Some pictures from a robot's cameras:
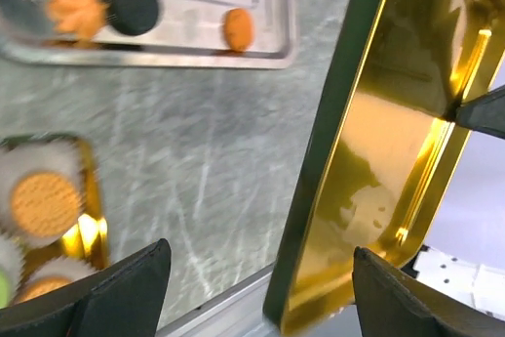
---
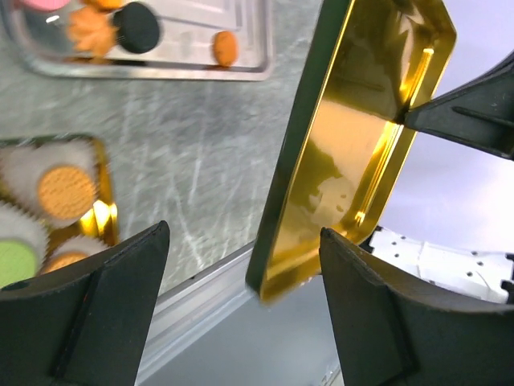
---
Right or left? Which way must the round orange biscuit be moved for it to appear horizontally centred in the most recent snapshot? right
